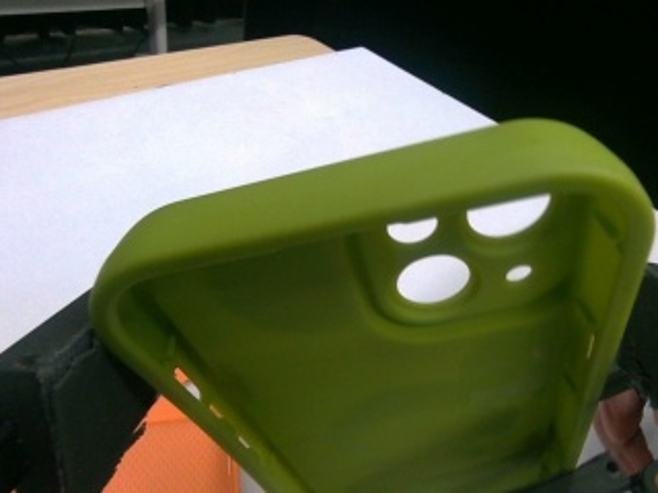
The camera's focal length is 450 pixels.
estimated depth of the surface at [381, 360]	9.5 centimetres
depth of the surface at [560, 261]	8.1 centimetres
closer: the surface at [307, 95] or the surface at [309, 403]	The surface at [309, 403]
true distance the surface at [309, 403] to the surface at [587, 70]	90.6 centimetres
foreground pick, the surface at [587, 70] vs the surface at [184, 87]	The surface at [184, 87]
